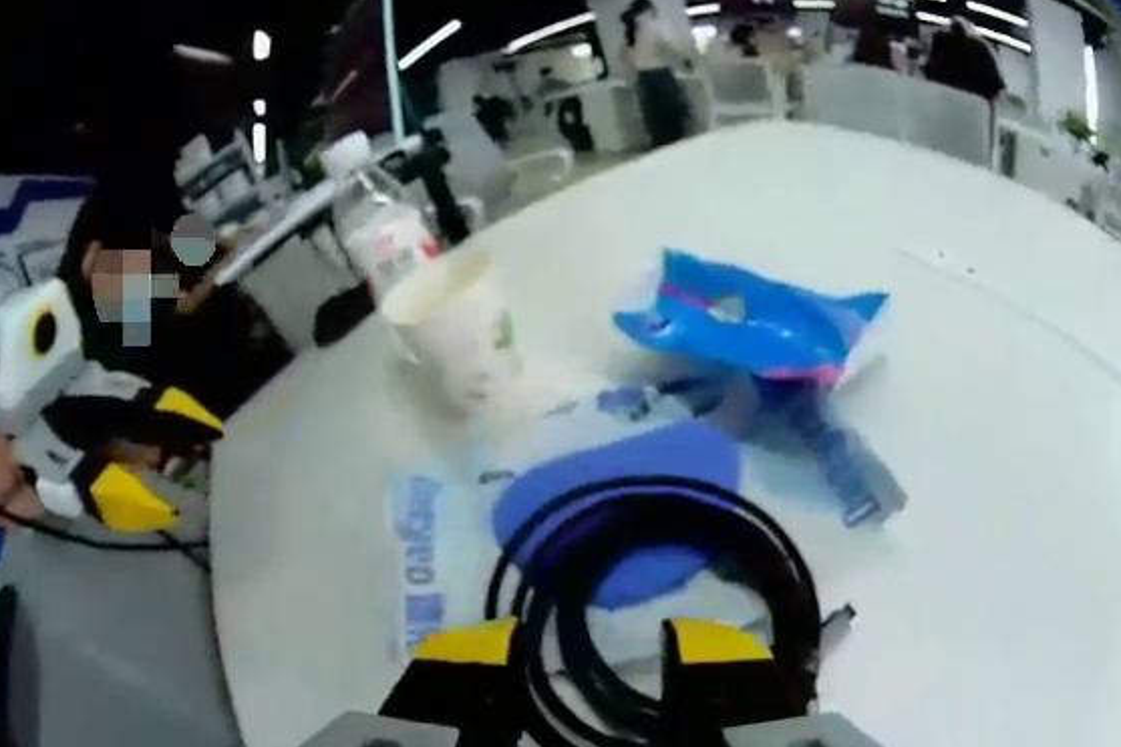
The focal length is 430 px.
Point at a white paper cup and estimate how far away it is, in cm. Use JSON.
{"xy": [445, 311], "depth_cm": 18.7}
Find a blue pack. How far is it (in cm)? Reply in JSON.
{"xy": [717, 311], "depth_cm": 21.3}
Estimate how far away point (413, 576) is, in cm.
16.4
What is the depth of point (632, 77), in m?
2.510
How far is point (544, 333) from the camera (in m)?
0.294
